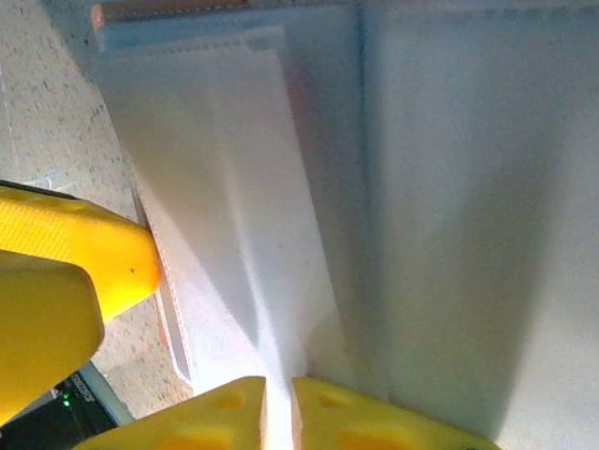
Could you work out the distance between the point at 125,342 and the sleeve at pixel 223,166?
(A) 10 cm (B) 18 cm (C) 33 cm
B
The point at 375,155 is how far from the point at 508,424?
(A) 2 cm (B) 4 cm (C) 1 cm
B
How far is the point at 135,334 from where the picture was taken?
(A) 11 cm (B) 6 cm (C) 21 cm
C
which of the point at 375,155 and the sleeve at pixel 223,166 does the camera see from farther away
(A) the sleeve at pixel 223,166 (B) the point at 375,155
A
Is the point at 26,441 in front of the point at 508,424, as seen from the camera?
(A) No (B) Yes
A
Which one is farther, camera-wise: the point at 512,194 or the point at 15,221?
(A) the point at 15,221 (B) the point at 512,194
A
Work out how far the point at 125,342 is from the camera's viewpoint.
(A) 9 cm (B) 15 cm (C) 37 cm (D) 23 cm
D
